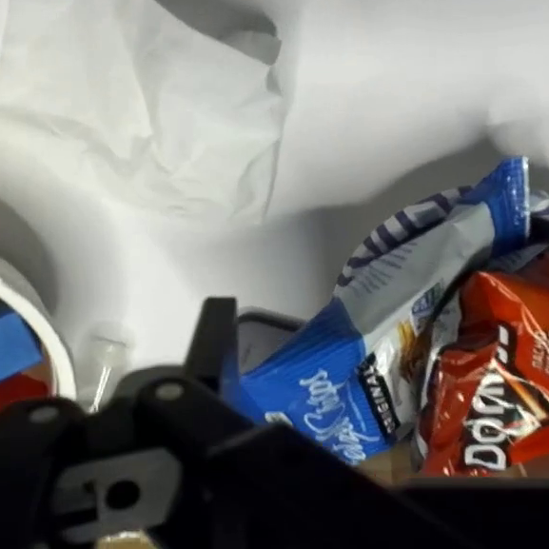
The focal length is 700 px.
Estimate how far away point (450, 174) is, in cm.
36.4
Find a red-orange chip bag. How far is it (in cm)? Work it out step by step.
Position in the image: (515, 394)
Edge pixels: (510, 465), (523, 248)
Size in pixels = √((523 - 510)² + (465 - 248)²) = 217 px
Real size ≈ 10.5 cm
Depth = focal length · real size / size in pixels = 700 · 10.5 / 217 = 33.9 cm
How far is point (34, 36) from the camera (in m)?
0.307
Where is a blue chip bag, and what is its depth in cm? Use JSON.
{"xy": [328, 386], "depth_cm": 29.9}
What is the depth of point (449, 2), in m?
0.318
